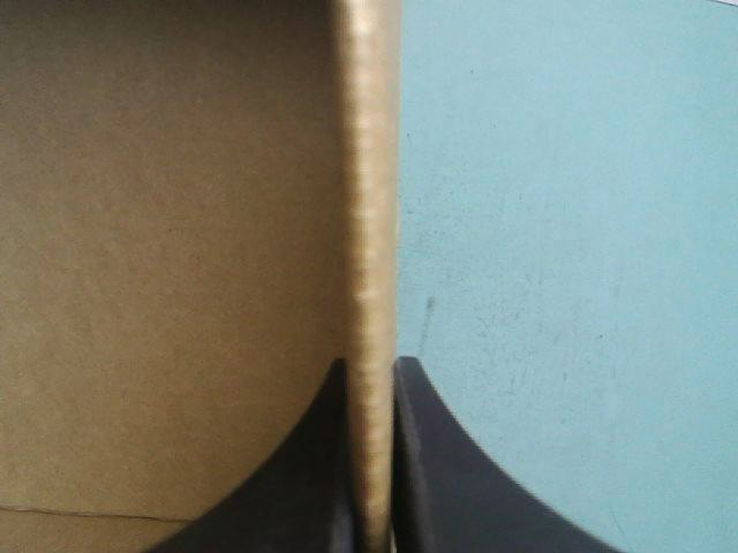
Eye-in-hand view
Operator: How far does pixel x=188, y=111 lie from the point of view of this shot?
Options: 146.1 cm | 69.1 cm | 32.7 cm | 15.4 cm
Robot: 15.4 cm
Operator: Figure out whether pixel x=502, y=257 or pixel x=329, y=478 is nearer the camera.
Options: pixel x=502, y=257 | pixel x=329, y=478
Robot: pixel x=329, y=478
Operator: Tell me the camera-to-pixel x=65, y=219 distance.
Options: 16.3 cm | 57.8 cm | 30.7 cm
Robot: 16.3 cm
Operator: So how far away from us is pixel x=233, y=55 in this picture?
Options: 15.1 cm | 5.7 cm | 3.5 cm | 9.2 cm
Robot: 15.1 cm
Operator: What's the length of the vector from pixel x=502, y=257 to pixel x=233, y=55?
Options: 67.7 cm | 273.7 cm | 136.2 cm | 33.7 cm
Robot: 33.7 cm
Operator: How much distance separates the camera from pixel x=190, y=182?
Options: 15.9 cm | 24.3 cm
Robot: 15.9 cm
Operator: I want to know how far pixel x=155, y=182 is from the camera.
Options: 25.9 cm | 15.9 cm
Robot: 15.9 cm
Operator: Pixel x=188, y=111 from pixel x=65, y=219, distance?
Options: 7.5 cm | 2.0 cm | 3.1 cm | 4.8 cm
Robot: 4.8 cm
